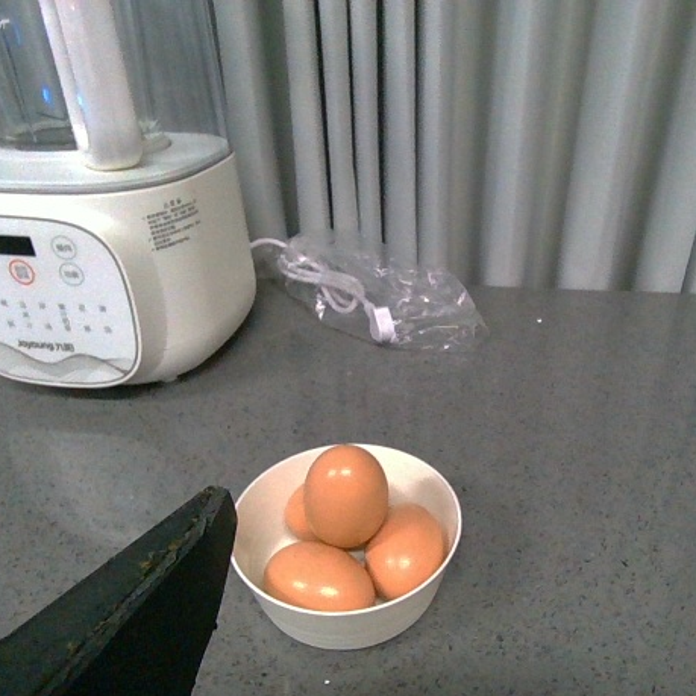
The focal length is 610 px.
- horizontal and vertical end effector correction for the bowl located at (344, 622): 4.2 cm to the left and 16.7 cm down.
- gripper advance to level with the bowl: 10.5 cm.
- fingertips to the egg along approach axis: 15.1 cm.
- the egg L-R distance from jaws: 4.4 cm to the left.
